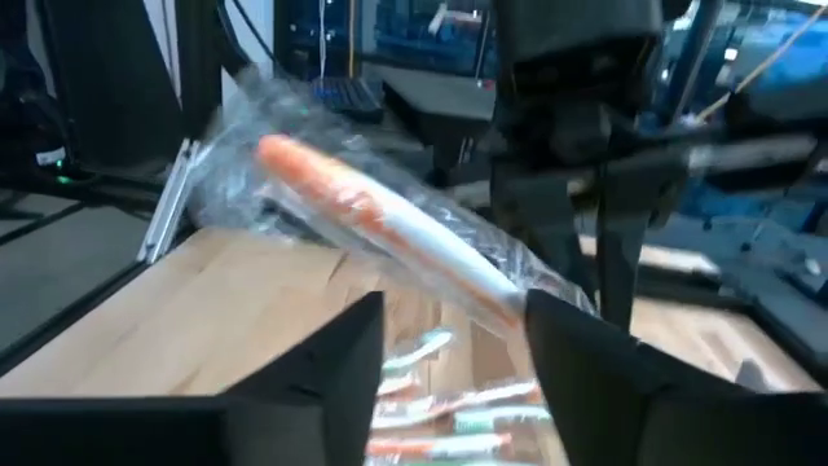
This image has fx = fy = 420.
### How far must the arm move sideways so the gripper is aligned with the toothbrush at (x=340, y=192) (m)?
It's 0.032 meters to the left.

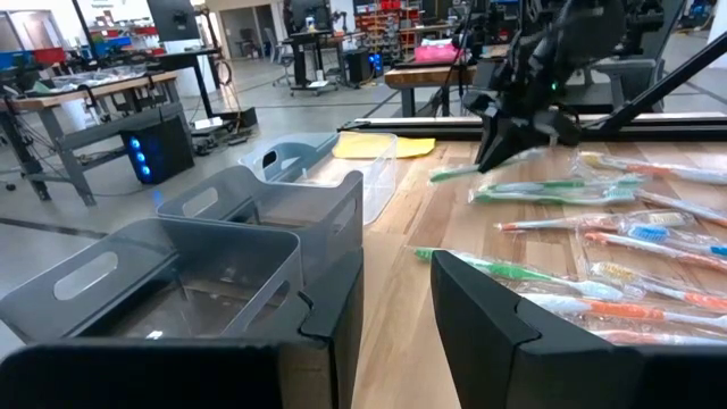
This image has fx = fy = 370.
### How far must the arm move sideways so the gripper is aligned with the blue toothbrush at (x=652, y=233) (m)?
It's 0.293 meters to the right.

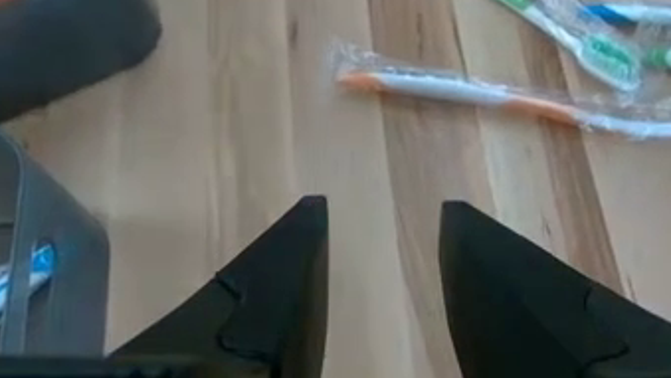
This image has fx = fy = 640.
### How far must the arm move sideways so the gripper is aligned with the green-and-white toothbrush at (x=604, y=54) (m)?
It's 0.117 meters to the right.

